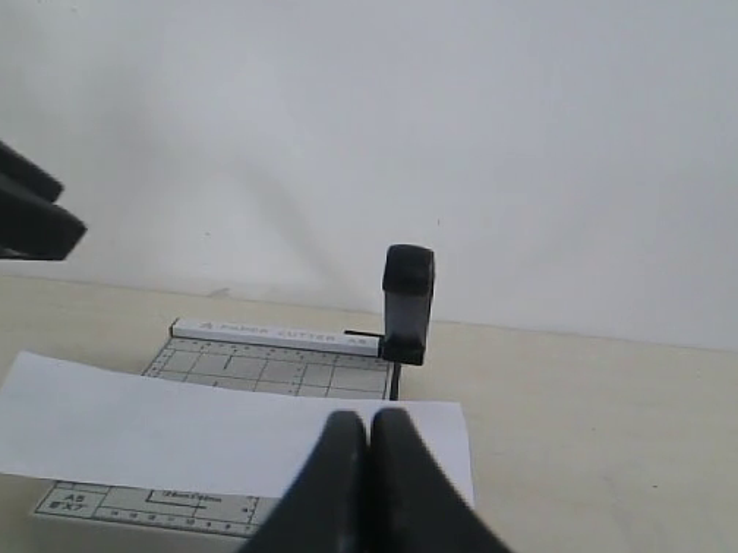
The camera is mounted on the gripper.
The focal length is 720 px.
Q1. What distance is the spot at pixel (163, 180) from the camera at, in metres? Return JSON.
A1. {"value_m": 0.677}

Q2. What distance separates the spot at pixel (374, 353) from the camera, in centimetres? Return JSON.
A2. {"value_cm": 55.0}

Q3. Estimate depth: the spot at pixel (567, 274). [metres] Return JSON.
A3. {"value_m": 0.663}

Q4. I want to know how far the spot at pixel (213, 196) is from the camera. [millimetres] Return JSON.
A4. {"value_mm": 676}

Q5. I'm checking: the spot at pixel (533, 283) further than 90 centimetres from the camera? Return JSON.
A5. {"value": false}

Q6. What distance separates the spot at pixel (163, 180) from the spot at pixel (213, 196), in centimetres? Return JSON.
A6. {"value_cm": 4.9}

